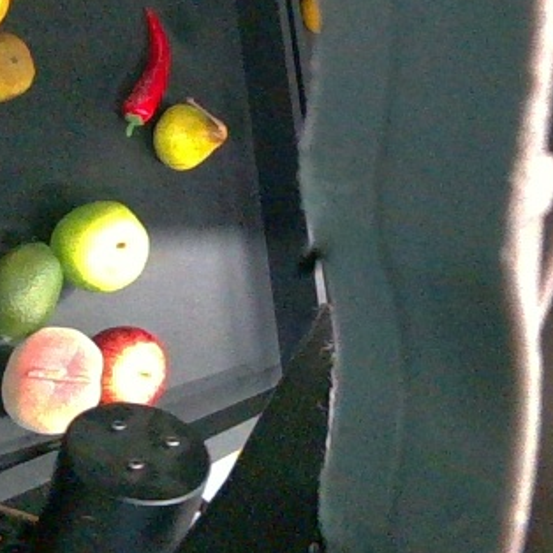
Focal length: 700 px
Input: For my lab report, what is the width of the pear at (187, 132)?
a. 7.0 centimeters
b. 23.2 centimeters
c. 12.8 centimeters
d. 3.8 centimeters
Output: a.
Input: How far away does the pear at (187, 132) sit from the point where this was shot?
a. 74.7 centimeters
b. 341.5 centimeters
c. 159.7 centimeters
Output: a.
